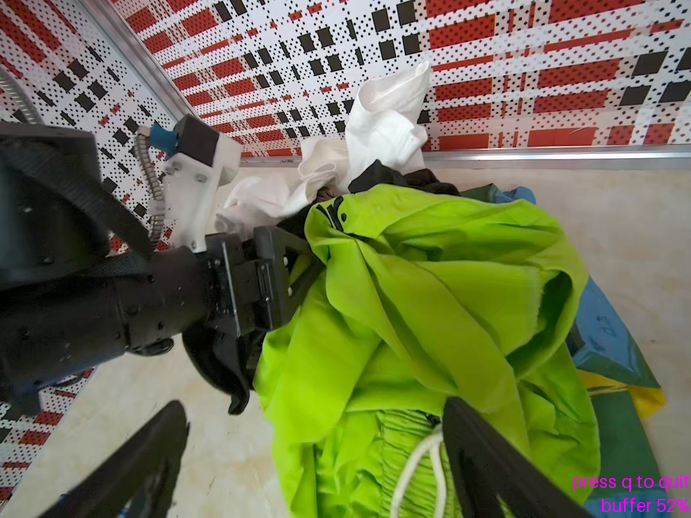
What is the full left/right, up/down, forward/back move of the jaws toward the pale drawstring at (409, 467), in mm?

Right by 61 mm; down by 114 mm; forward by 48 mm.

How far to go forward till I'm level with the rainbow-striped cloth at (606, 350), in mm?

~105 mm.

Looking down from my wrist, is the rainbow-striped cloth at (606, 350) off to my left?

No.

